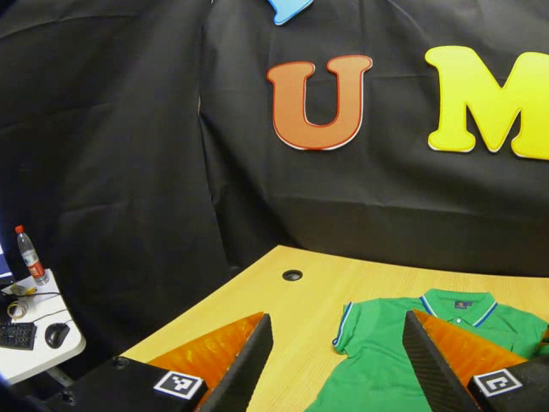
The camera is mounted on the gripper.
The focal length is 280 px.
**Question:** From the camera, how far is the spot at 310,154, in cm? Roughly is fine. Use a full sentence.
**Answer:** The spot at 310,154 sits 72 centimeters from the camera.

**Question:** For this image, determine the depth of the spot at 476,189. Use cm. Roughly is fine. Use a full sentence.
**Answer:** The camera's distance to the spot at 476,189 comes out to 48 centimeters.

**Question:** For the spot at 203,260 and the spot at 129,201, whose distance to the camera is larger? Use a full sentence.
**Answer:** Comparing the spot at 129,201 and the spot at 203,260, the more distant object is the spot at 203,260.

**Question:** does the camera sit more than 20 centimeters from the spot at 478,87
**Answer:** yep

**Question:** Nearer to camera: the spot at 182,192, or the spot at 512,68? Use a full sentence.
**Answer:** The nearer to the camera, of the spot at 182,192 and the spot at 512,68, is the spot at 512,68.

